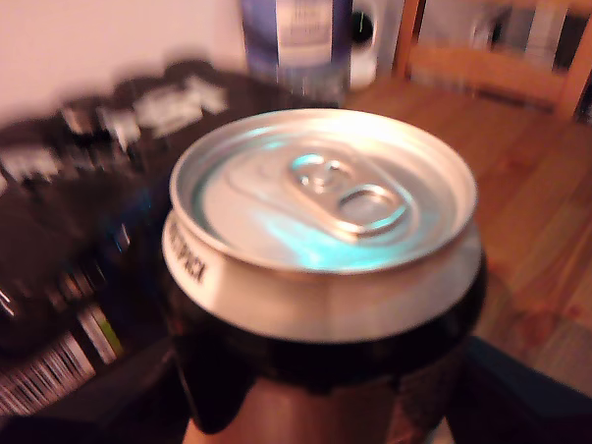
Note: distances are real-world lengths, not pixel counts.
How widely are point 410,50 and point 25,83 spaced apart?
24.94 inches

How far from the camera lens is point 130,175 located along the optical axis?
13.45 inches

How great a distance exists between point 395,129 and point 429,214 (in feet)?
0.09

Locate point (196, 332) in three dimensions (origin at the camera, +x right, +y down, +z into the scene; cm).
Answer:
(-1.5, 1.7, 6.7)

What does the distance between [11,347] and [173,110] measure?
0.25 metres

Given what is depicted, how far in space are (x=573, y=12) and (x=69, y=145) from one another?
0.69 meters

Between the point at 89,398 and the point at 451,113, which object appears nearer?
the point at 89,398

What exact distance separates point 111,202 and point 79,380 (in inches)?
4.78

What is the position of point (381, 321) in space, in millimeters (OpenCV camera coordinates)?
(12, 14, 62)

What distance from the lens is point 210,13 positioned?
22.92 inches

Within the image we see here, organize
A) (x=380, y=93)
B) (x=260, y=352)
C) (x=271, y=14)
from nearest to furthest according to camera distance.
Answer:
1. (x=260, y=352)
2. (x=271, y=14)
3. (x=380, y=93)

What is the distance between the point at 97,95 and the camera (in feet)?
1.54

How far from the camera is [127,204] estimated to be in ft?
1.02

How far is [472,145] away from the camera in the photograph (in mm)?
579

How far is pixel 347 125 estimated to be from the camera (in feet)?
0.31

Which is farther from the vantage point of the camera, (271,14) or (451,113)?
(451,113)

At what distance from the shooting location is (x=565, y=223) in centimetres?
45.1

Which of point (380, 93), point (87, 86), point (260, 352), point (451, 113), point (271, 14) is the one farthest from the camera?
point (380, 93)

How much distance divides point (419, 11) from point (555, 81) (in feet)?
0.86

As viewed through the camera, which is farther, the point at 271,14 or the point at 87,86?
the point at 271,14

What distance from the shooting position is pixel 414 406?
73mm

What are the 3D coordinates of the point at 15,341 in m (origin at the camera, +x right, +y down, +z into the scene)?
(-0.161, 0.069, 0.256)

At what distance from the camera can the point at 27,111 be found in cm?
46.2
